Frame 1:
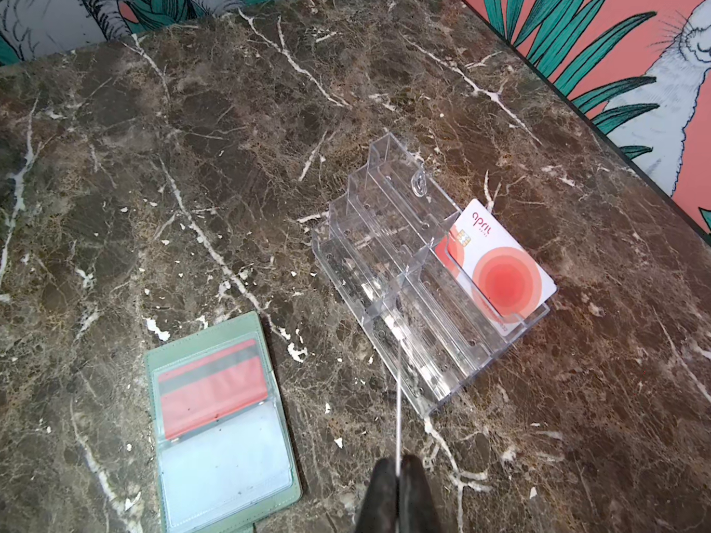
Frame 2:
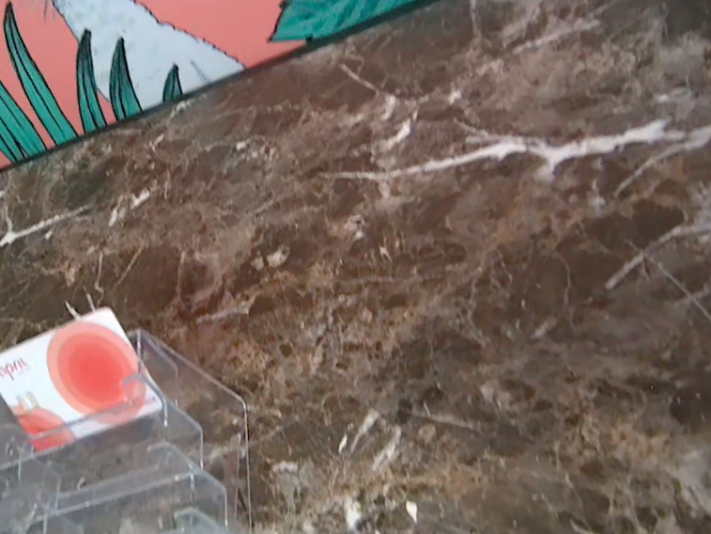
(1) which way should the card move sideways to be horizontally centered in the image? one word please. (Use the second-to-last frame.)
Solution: left
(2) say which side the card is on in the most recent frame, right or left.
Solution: left
